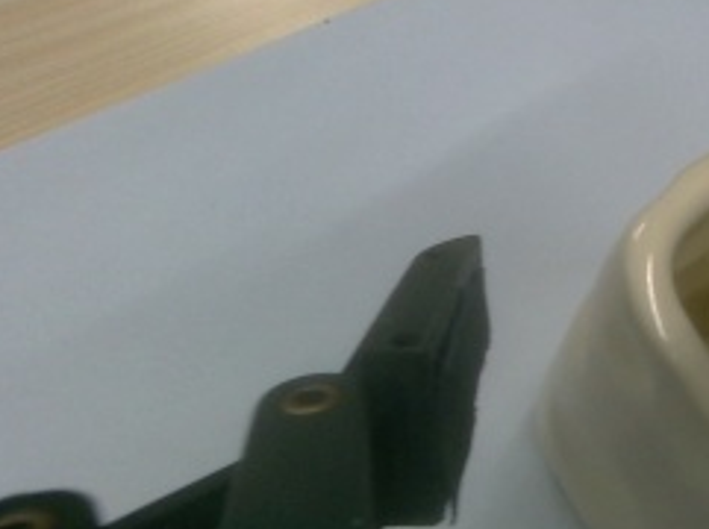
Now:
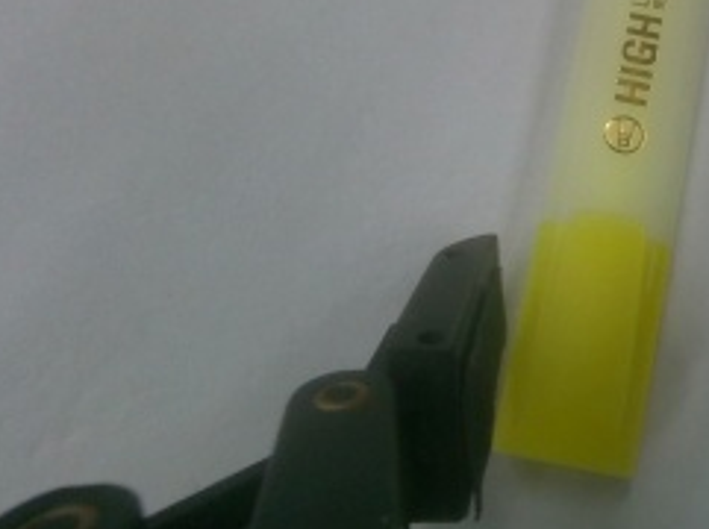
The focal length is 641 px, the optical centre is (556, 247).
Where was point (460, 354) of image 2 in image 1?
on the gripper
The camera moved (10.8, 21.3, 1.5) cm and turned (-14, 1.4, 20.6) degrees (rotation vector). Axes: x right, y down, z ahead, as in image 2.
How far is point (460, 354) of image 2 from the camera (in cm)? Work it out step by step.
Match in image 1: it moves with the camera, so can't triangulate
Depth by eye: about 7.3 cm
